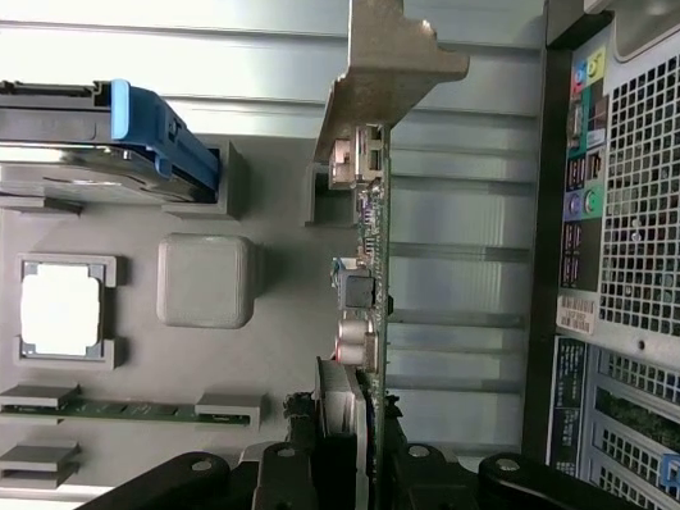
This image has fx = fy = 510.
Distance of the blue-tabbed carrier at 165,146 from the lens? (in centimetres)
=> 16.0 centimetres
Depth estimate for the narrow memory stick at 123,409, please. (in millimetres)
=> 276 millimetres
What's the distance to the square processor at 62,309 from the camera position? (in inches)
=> 10.7 inches
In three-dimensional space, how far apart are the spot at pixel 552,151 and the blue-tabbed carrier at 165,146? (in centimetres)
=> 21.9 centimetres
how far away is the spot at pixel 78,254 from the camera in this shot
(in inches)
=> 11.2 inches
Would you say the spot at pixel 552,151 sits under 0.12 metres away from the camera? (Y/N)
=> N
